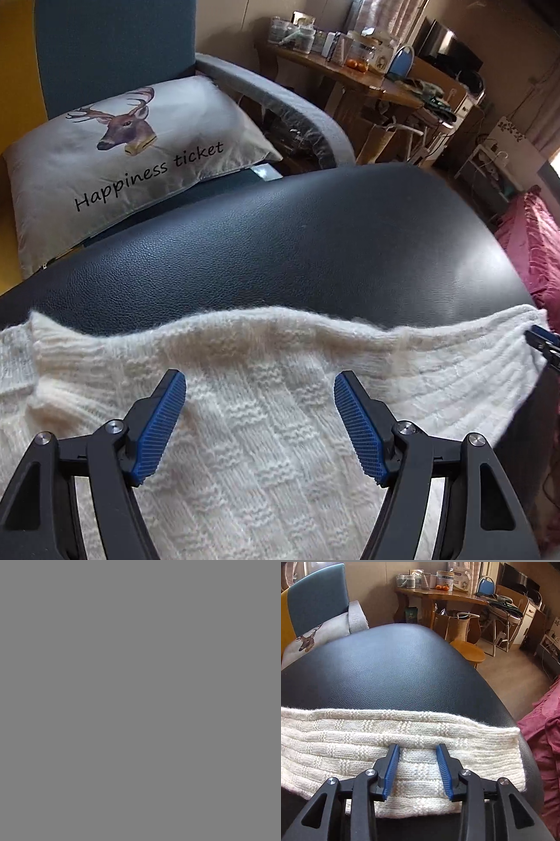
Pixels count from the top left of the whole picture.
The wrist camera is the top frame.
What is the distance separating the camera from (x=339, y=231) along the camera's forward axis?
23.7cm

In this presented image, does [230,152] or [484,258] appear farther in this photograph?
[230,152]

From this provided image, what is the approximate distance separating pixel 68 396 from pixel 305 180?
0.905 feet

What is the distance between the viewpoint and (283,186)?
251mm

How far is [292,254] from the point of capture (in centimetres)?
20.7

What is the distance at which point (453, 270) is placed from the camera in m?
0.264

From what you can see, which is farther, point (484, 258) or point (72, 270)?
point (484, 258)

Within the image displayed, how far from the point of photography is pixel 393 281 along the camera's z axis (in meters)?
0.224

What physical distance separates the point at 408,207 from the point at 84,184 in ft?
1.555

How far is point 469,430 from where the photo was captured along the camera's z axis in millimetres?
154

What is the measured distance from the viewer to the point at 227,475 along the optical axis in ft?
0.352

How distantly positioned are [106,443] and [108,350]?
74 millimetres

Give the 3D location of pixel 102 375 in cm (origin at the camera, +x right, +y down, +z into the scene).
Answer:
(-9.4, 5.0, 11.1)

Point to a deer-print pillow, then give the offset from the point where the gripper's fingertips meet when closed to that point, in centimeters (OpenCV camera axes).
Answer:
(130,164), offset (-23.0, -24.2, 23.0)

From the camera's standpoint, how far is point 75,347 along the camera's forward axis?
0.366 ft

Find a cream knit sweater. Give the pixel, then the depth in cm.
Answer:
[260,452], 11.8 cm

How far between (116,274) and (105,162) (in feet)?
1.003

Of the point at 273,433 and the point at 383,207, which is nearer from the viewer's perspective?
the point at 273,433

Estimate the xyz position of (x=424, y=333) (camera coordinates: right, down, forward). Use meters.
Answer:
(0.117, 0.040, 0.189)
